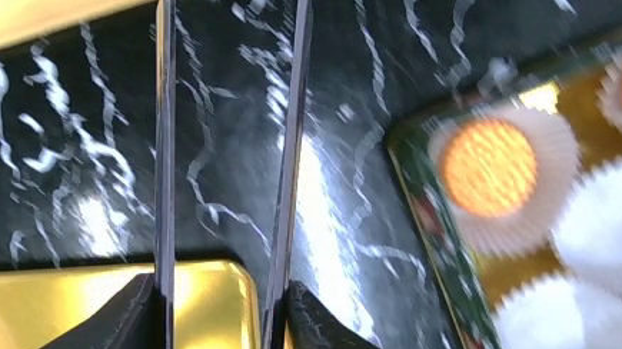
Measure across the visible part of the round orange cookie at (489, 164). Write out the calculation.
True span ≈ 4.8 cm
Edges: (489, 120), (489, 216)
Span in the image = 216 - 120 = 96 px
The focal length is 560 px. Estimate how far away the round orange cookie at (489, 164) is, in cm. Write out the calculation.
Distance = focal length × true span / span in the image = 560 × 4.8 / 96 = 28.0 cm
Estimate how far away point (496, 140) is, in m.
0.28
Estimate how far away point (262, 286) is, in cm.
30.9
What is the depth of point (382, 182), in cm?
30.0
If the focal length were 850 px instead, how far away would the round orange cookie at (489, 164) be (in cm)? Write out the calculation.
Distance = focal length × true span / span in the image = 850 × 4.8 / 96 = 42.5 cm
